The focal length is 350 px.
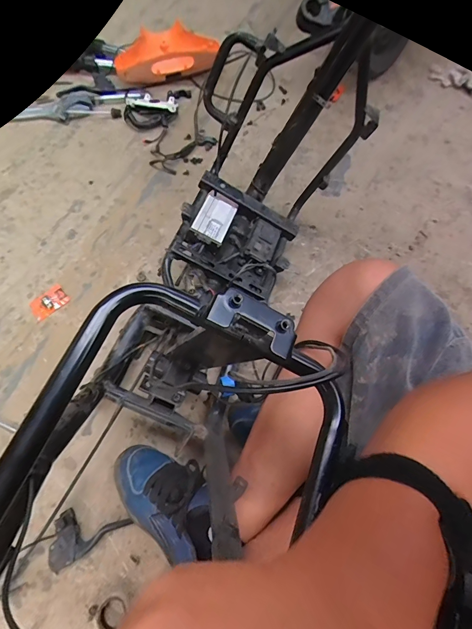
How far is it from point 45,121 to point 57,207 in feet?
0.925

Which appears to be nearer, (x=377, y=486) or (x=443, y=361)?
(x=377, y=486)

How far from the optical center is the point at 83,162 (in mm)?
892

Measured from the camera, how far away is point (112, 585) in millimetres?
548

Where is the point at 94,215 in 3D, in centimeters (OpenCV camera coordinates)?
(-33.9, -23.7, 83.0)

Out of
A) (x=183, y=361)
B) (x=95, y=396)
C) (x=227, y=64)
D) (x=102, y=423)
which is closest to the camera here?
(x=95, y=396)

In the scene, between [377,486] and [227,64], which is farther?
[227,64]

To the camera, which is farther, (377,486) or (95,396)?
(95,396)

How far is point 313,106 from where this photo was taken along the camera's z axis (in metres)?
0.579

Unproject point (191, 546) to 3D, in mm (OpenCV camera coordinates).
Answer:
(-60, 309, 461)

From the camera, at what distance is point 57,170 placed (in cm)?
87.6

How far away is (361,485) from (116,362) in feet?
1.486

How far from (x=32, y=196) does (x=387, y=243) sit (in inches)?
34.49

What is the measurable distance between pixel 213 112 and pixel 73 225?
16.36 inches

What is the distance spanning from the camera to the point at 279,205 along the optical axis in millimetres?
862

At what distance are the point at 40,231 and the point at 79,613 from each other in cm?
74.0

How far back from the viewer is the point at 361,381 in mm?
375

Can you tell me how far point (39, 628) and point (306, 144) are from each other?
1.113m

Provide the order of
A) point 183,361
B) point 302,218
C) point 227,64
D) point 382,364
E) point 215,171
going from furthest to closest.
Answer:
point 227,64, point 302,218, point 215,171, point 183,361, point 382,364

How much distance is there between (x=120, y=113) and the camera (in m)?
0.944

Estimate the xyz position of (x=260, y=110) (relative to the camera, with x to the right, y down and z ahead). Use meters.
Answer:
(0.069, -0.583, 0.988)

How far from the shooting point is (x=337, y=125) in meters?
0.925

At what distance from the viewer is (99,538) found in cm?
56.9
